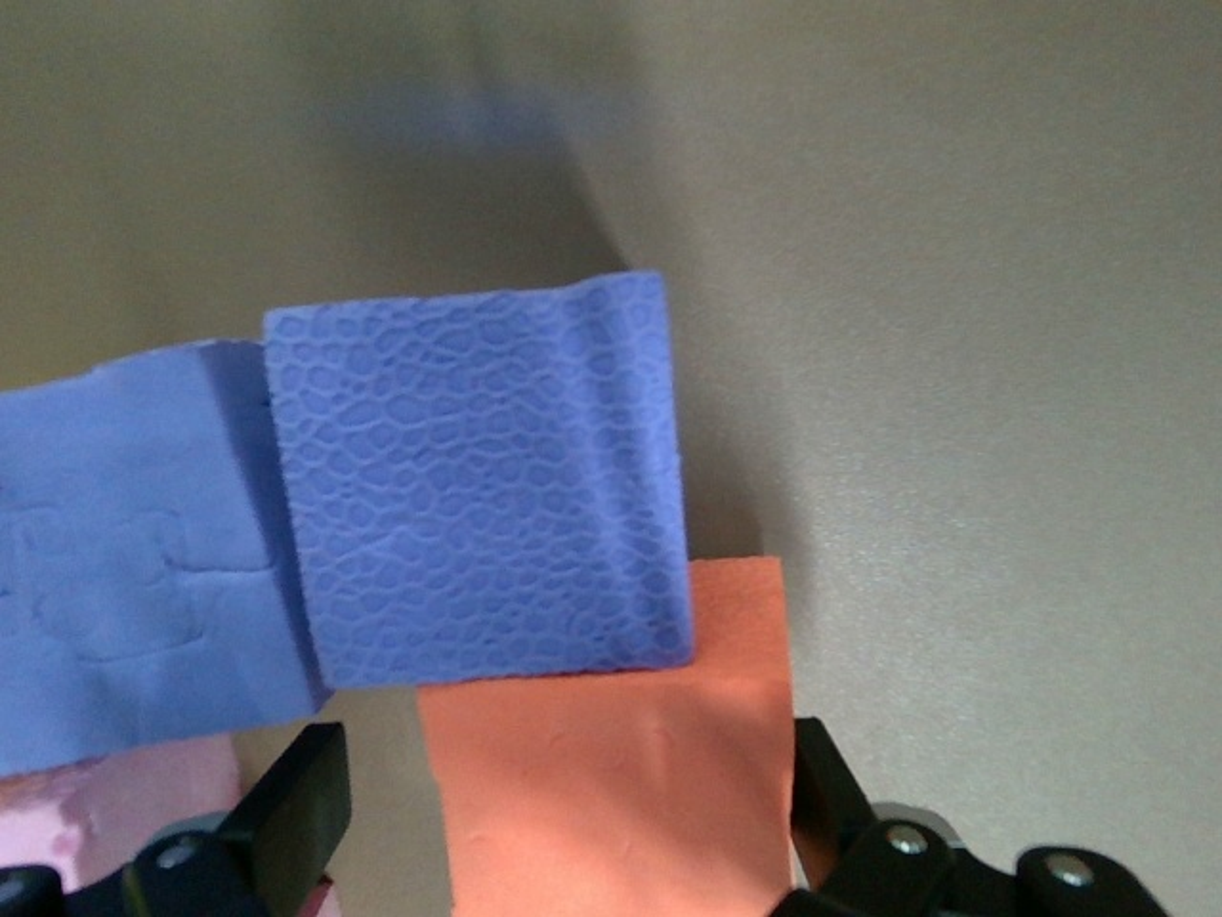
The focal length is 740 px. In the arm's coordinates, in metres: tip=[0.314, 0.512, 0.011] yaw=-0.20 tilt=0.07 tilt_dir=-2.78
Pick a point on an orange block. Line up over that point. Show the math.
Orange block: pixel (625, 793)
Spot straight below the gripper: (566, 730)
Offset right in the picture ≈ 0.015 m
Offset up in the picture ≈ 0.013 m (measured parallel to the ground, though from here the point appears below the landing spot)
Picture right, in the arm's axes = (cos(yaw), sin(yaw)) = (cos(-0.20), sin(-0.20)) = (0.980, -0.199)
Picture up, in the arm's axes = (-sin(yaw), cos(yaw)) = (0.199, 0.980)
Move = offset right * picture right + offset up * picture up = 0.015 * (0.980, -0.199) + 0.013 * (0.199, 0.980) = (0.017, 0.010) m
New position = tip + move = (0.314, 0.512) + (0.017, 0.010) = (0.331, 0.522) m
Length of the move = sqrt(0.017^2 + 0.010^2) = 0.01972 m
Lined up before moving (within 0.02 m)? 0.01972 < 0.02, so yes
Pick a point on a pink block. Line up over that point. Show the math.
Pink block: pixel (79, 820)
Spot straight below the gripper: (566, 730)
Offset right in the picture ≈ -0.080 m
Offset up in the picture ≈ 0.003 m
Picture right, in the arm's axes = (cos(yaw), sin(yaw)) = (cos(-0.20), sin(-0.20)) = (0.980, -0.199)
Picture up, in the arm's axes = (-sin(yaw), cos(yaw)) = (0.199, 0.980)
Move = offset right * picture right + offset up * picture up = -0.080 * (0.980, -0.199) + 0.003 * (0.199, 0.980) = (-0.078, 0.019) m
New position = tip + move = (0.314, 0.512) + (-0.078, 0.019) = (0.236, 0.531) m
Length of the move = sqrt((-0.078)^2 + 0.019^2) = 0.080 m
Lined up before moving (within 0.02 m)? 0.080 >= 0.02, so no
